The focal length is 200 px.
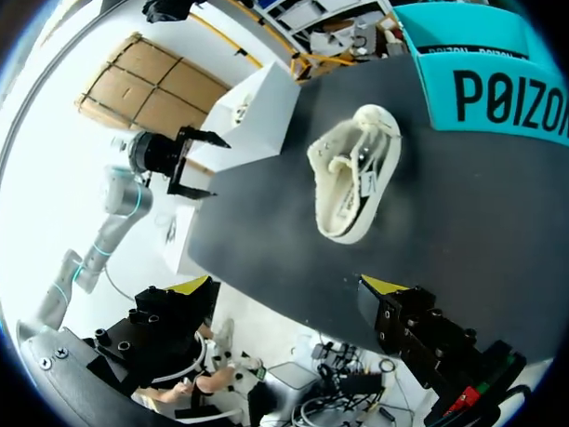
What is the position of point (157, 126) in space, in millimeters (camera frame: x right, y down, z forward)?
(-925, -624, 1112)

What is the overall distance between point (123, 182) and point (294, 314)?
45.2 cm

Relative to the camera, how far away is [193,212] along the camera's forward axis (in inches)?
45.39

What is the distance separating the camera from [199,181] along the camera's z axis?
1.514m

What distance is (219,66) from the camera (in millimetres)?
1434

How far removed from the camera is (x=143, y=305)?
0.063 meters

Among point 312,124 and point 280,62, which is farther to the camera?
point 280,62

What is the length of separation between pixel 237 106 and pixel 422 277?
33.36 inches

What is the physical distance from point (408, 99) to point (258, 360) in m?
1.635

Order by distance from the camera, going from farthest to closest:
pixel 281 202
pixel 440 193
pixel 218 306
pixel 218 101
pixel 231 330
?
1. pixel 218 306
2. pixel 231 330
3. pixel 218 101
4. pixel 281 202
5. pixel 440 193

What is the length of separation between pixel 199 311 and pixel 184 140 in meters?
0.335

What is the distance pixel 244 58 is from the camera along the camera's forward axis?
1.541 meters

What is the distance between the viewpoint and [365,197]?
0.264 metres

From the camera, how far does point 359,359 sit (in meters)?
0.692

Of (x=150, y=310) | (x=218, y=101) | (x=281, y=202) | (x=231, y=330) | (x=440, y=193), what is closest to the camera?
(x=150, y=310)

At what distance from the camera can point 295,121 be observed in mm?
521

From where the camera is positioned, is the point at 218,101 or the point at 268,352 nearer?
the point at 218,101

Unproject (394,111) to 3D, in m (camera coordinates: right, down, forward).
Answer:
(0.224, -0.208, 0.316)

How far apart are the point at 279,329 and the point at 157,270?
3.456ft

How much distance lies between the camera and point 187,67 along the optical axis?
46.23 inches

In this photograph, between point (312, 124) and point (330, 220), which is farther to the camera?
point (312, 124)

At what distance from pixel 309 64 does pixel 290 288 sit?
2.462m

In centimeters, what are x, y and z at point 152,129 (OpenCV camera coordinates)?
(-95.7, -59.8, 108.7)
